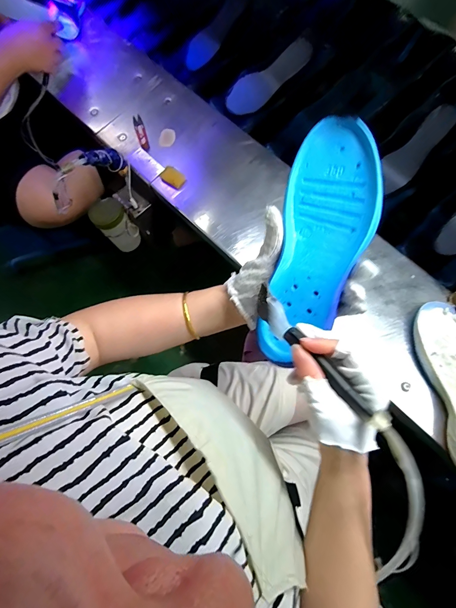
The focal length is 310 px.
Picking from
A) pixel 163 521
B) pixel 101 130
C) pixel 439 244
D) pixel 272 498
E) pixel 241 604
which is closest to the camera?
pixel 241 604

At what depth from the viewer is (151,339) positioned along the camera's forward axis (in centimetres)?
39.0

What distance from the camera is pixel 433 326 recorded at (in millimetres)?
553

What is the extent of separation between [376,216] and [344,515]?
27.5 centimetres

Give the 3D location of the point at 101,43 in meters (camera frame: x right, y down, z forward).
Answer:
(-0.334, -0.688, 0.826)

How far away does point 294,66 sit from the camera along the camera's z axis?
0.740 meters

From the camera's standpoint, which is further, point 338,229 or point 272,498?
point 338,229

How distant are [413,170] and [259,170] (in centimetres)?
33.7

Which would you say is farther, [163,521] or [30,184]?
[30,184]

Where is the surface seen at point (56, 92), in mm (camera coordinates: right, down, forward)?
(-426, -526, 776)

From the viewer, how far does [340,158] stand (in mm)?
303

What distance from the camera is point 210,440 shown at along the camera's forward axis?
26.2cm

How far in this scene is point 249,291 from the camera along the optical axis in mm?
350

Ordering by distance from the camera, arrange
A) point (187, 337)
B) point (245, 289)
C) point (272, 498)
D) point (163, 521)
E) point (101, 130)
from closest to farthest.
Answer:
point (163, 521) < point (272, 498) < point (245, 289) < point (187, 337) < point (101, 130)

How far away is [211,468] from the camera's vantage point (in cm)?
24.5

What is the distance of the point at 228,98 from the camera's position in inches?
30.41

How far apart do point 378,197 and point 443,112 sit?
57.3 centimetres

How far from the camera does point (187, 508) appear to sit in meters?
0.199

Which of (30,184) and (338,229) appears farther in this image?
(30,184)

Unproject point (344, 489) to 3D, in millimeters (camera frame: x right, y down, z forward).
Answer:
(103, 163, 276)

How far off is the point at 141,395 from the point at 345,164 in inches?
11.45

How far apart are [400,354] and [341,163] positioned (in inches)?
15.53

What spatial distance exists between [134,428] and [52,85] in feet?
2.918
